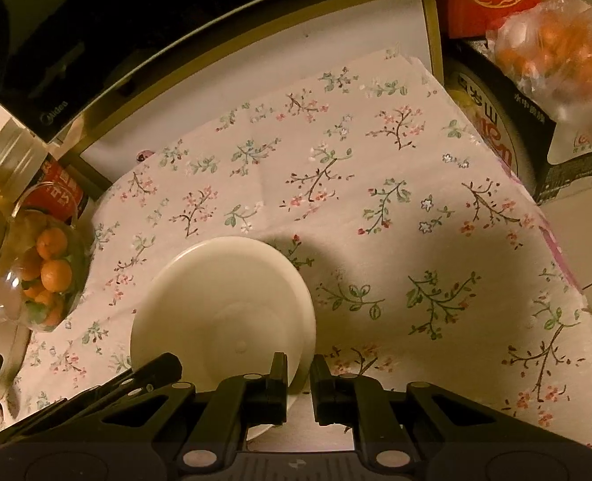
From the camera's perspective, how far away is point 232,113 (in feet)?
1.173

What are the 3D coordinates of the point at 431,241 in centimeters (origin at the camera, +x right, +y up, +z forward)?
(9.2, 0.1, 21.1)

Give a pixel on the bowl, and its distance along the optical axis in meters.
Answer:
[225, 307], 0.194 meters

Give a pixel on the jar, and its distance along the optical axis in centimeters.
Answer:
[45,272], 28.5 centimeters

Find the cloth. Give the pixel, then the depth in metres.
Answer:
[385,201], 0.236 metres

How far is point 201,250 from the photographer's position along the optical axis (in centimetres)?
18.3

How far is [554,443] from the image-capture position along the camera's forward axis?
0.043m

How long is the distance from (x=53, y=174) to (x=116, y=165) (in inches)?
3.71

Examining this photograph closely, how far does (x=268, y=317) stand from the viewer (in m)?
0.187

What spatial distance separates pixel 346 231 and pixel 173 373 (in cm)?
15.1

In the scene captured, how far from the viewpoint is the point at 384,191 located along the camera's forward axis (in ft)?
0.788

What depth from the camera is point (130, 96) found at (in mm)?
336

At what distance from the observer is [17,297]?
287 millimetres

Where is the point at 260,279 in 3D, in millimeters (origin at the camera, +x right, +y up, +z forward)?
(-20, -21, 182)

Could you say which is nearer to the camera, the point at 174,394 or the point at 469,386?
the point at 174,394

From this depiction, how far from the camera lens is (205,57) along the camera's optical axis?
12.52 inches

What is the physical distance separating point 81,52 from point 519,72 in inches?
20.51

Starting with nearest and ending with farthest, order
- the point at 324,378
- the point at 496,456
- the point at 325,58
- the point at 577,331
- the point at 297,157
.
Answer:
the point at 496,456, the point at 324,378, the point at 577,331, the point at 297,157, the point at 325,58

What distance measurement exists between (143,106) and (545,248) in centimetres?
42.1

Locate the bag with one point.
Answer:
(563, 62)

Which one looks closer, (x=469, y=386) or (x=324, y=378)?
(x=324, y=378)
